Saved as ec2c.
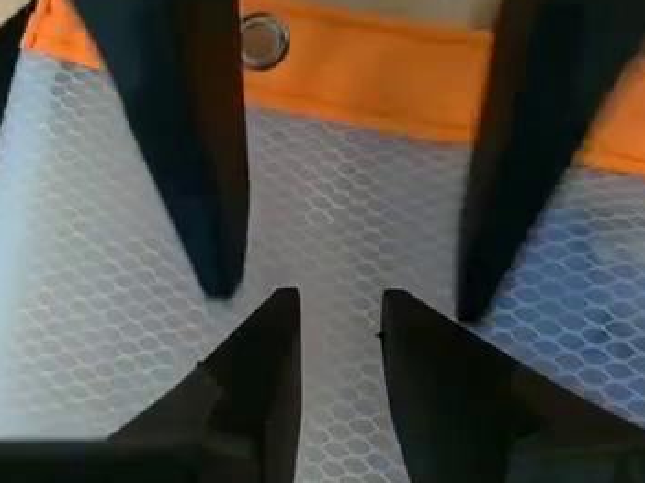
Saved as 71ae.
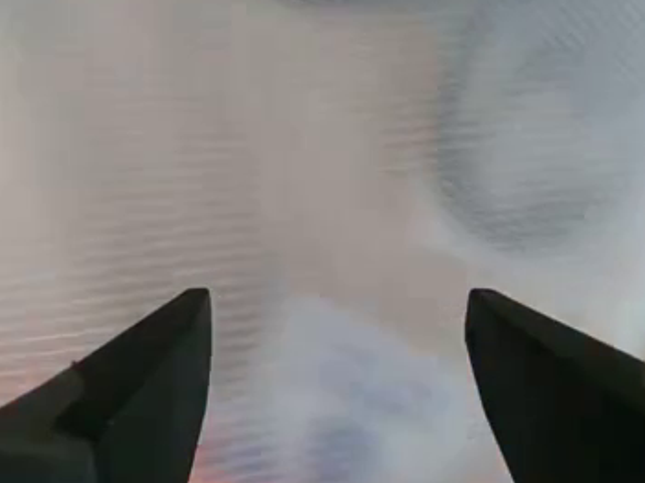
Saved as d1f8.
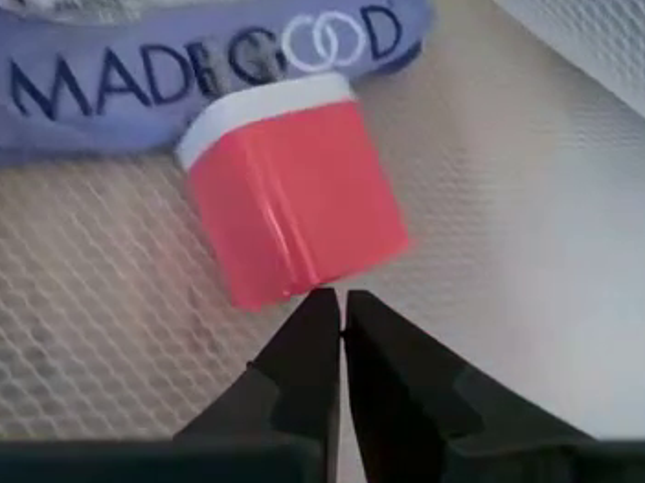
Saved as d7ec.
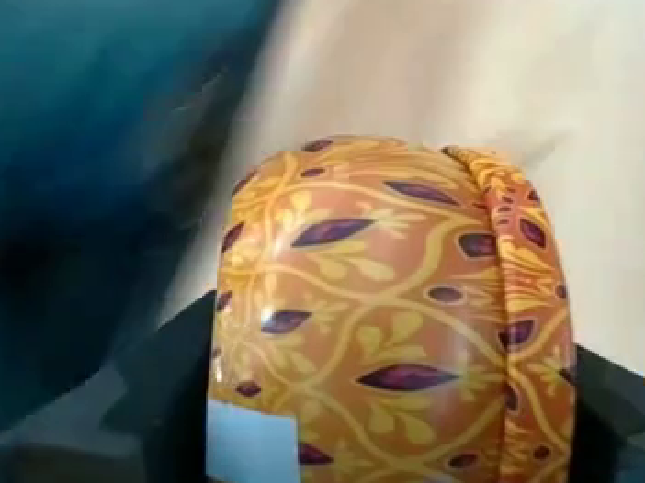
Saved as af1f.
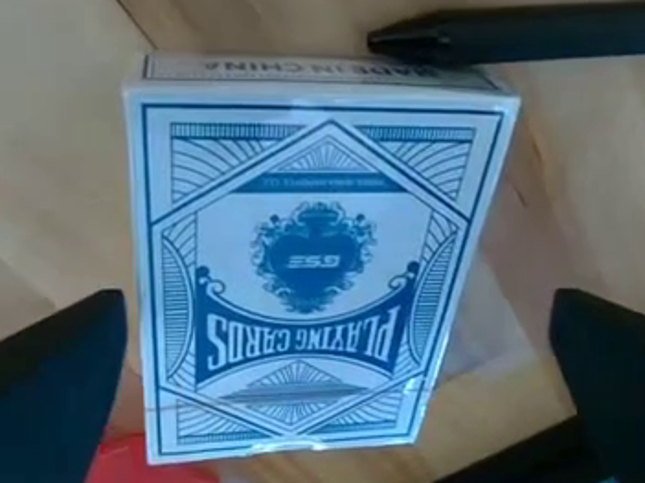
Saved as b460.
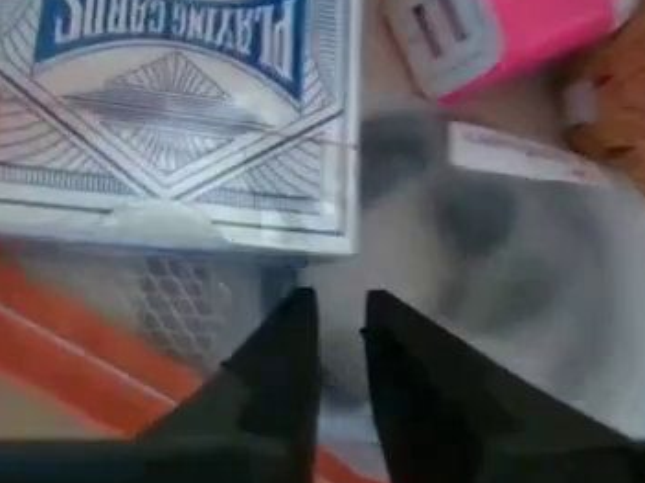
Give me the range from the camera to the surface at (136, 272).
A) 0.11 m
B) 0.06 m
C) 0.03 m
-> A)
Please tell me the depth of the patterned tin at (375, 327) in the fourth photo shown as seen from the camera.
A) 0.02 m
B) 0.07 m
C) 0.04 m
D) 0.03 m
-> B)
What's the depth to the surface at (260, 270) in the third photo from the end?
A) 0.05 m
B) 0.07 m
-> B)
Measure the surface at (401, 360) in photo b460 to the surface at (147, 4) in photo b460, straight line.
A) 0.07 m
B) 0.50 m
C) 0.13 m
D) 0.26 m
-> A)
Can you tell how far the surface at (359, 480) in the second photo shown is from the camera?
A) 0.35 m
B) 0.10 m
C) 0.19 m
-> C)
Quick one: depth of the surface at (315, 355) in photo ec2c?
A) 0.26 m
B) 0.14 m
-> B)
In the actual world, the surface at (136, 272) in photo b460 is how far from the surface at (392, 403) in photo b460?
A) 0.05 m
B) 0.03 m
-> A)
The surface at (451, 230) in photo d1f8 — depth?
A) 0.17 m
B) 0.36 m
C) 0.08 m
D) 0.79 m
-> A)
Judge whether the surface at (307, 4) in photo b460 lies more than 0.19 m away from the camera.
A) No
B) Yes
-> A)
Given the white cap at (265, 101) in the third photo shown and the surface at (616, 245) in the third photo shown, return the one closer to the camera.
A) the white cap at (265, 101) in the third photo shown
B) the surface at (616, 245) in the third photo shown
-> A)
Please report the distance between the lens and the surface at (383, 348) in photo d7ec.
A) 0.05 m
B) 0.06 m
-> B)
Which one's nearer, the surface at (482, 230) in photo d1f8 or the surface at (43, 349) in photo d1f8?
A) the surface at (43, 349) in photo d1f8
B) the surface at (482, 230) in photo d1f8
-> A)
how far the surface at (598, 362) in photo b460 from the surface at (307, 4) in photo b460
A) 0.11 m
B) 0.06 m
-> A)
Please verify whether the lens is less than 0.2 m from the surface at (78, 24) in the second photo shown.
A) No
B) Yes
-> B)
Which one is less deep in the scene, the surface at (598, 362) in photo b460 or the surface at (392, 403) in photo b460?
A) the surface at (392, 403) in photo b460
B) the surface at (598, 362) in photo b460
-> A)
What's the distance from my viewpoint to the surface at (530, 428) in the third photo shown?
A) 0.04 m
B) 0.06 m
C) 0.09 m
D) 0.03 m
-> B)
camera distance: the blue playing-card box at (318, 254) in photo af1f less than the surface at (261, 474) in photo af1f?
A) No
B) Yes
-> B)
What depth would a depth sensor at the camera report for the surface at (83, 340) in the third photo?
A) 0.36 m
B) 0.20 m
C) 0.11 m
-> C)
